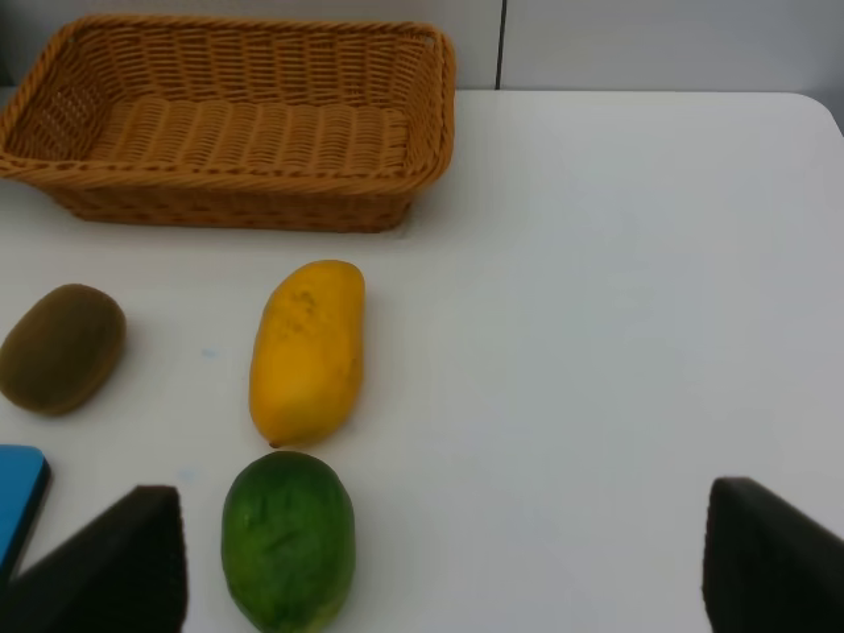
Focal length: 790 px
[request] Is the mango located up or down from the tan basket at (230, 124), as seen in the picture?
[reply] down
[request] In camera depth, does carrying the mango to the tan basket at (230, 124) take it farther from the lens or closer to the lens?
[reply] farther
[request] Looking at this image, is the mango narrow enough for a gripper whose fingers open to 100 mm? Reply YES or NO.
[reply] YES.
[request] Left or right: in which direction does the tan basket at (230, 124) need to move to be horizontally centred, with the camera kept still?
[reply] right
